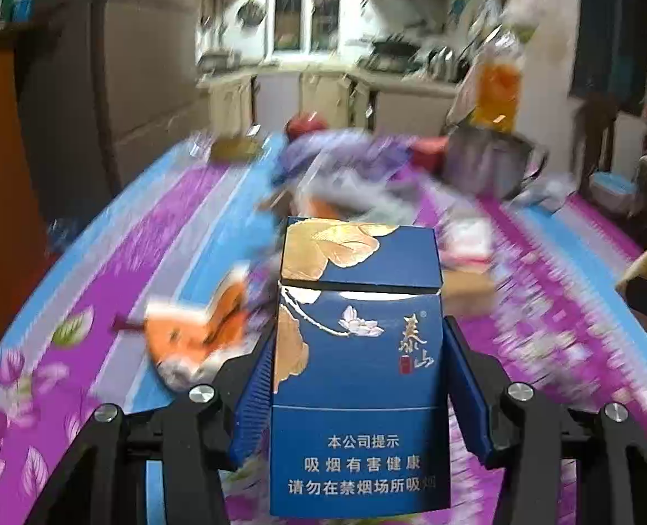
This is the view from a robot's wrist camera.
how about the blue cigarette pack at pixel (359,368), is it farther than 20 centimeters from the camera Nope
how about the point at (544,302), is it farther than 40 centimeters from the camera Nope
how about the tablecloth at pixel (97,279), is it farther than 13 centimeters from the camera Yep
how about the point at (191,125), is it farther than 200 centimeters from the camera Nope
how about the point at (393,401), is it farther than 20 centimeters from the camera Nope
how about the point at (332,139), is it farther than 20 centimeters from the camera Yep
